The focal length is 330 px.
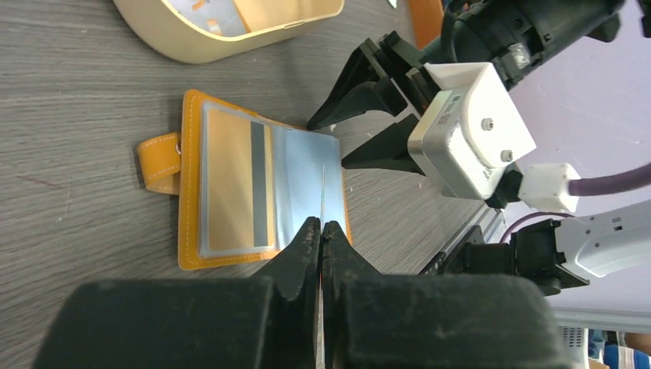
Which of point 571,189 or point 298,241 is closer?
point 298,241

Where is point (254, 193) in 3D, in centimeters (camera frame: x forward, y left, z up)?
(21.9, 4.7, -0.4)

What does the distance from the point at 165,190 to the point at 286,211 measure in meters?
0.087

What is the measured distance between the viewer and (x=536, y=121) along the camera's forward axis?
0.669 metres

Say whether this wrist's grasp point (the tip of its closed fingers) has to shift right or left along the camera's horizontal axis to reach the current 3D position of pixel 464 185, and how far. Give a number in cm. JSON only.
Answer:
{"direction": "right", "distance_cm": 6.6}

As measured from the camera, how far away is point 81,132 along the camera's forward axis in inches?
6.35

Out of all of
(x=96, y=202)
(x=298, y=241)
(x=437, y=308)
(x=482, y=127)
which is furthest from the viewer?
(x=96, y=202)

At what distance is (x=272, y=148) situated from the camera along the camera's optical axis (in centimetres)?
24.0

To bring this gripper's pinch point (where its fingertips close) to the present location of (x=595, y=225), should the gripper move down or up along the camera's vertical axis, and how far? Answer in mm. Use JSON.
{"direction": "down", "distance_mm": 27}

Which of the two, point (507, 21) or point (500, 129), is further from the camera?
point (507, 21)

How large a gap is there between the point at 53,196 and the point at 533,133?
77.3 centimetres

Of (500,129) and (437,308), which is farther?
(500,129)

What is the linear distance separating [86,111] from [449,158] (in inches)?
6.91

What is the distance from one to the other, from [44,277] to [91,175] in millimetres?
49

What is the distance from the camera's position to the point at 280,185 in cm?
24.2

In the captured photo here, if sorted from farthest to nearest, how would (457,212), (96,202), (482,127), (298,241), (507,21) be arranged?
(457,212)
(507,21)
(96,202)
(482,127)
(298,241)

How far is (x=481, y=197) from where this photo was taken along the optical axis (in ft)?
0.499

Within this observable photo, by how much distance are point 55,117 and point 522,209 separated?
0.820 meters

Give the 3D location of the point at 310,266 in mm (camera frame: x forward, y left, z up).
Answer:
(90, 4, -22)

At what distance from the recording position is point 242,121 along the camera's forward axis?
0.217 m

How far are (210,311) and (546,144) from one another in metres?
0.794

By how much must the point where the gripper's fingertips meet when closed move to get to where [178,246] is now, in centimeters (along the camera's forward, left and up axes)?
(3.2, 7.8, -1.5)

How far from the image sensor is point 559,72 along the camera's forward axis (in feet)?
2.052

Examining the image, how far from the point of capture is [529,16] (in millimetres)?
187

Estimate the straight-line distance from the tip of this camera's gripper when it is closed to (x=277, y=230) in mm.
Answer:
91

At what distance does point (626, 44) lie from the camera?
0.563 m

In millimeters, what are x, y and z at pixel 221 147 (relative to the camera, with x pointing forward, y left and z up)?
(200, 63, 23)
